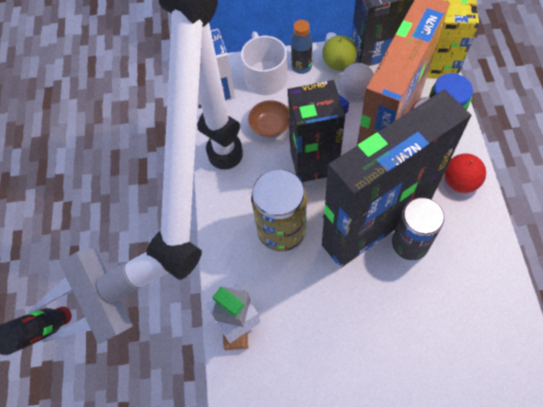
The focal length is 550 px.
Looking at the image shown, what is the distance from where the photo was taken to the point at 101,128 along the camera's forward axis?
6.055 feet

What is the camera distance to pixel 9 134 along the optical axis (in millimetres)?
1853

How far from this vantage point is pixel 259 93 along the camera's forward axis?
1128mm

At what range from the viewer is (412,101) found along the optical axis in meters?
0.96

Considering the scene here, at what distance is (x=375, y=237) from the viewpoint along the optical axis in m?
0.94

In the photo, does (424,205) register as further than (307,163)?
No

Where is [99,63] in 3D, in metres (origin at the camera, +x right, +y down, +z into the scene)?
(-0.609, -0.495, 1.965)

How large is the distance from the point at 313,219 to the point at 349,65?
338 millimetres

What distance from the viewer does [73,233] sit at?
5.524ft

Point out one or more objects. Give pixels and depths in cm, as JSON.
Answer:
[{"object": "box", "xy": [314, 128], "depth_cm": 88.2}, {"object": "bottle", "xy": [28, 329], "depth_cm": 79.9}, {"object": "jar", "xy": [280, 210], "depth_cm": 84.9}, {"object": "mug", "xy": [264, 59], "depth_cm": 115.8}]

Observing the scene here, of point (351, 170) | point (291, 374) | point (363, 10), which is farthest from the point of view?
point (363, 10)

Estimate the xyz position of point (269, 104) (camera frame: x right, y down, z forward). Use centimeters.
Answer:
(-0.5, -19.7, 109.9)

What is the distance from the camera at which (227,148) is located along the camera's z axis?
1.02 metres

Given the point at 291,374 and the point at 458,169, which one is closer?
the point at 291,374

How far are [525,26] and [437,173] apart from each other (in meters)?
1.38

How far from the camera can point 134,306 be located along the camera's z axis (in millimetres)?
1574

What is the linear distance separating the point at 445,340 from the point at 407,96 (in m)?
0.40

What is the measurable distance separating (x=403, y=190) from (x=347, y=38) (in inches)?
16.65
